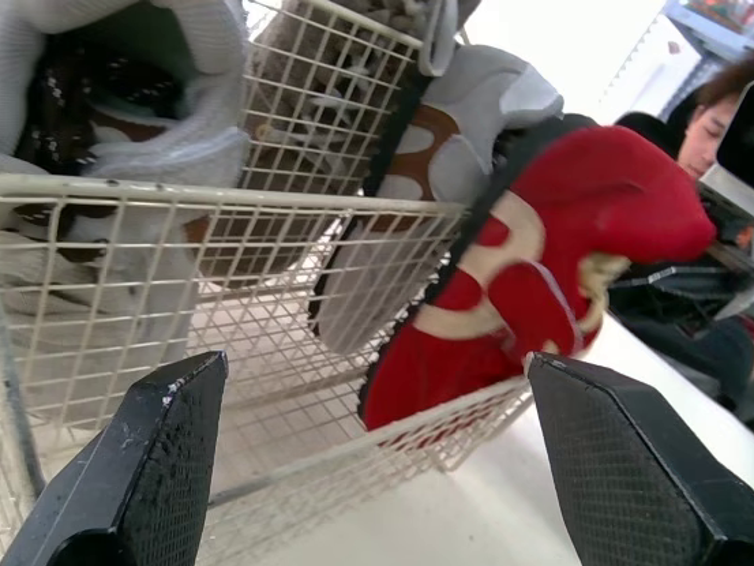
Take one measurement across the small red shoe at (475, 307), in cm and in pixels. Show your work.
Actual span ≈ 16.2 cm
Edges: (362, 401), (663, 154)
Span in pixels = √((663 - 362)² + (401 - 154)²) = 389 px
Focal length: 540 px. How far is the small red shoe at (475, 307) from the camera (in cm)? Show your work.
Distance from the camera = focal length · actual span / span in pixels = 540 · 16.2 / 389 = 22.5 cm
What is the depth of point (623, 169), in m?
0.201
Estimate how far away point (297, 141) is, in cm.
25.3
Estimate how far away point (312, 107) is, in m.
0.244
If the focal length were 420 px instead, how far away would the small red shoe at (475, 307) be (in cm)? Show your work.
Distance from the camera = focal length · actual span / span in pixels = 420 · 16.2 / 389 = 17.5 cm
